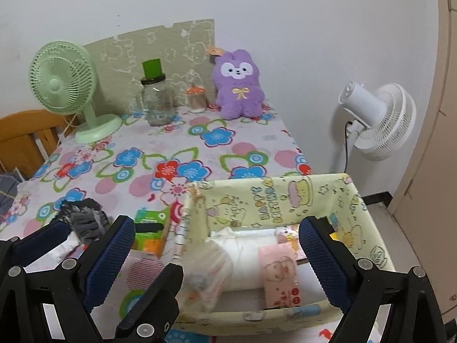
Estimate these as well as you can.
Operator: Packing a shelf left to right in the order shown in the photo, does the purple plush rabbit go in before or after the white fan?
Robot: Before
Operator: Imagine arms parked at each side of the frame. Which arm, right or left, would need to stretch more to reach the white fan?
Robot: Left
